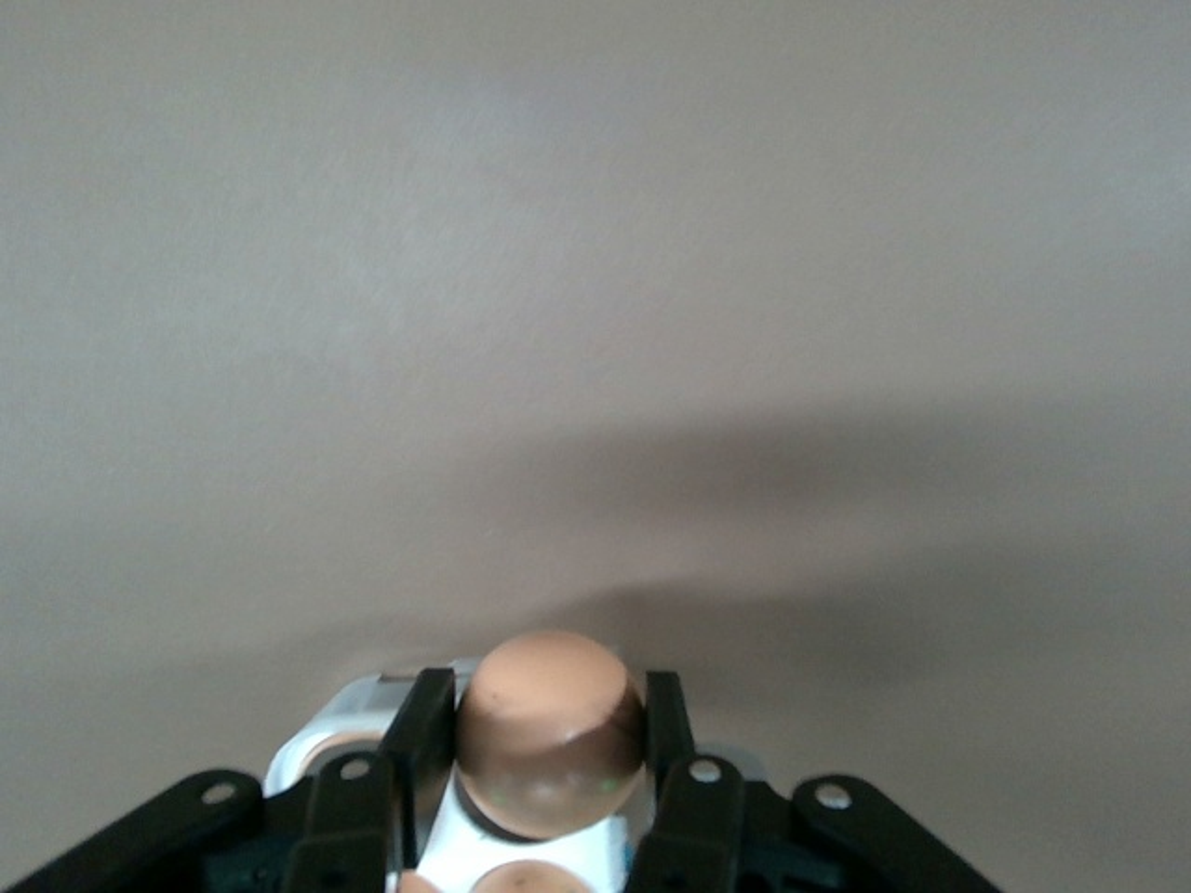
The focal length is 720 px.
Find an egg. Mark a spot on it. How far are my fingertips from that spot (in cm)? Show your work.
Where the fingertips would meet: at (552, 711), depth ≈ 16.4 cm
Egg: at (549, 746), depth ≈ 13.9 cm
Ahead = object depth - fingertip depth = 13.9 - 16.4 = -2.5 cm
Right of the fingertips ≈ 0.1 cm
Down from the fingertips ≈ -0.2 cm
Straight-line distance = √(ahead² + right² + down²) = √((-2.5)² + 0.1² + (-0.2)²) = 2.5 cm
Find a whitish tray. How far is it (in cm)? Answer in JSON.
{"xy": [332, 732], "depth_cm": 21.2}
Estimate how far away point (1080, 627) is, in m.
0.236
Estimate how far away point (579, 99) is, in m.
0.219
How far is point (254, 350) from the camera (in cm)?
23.1
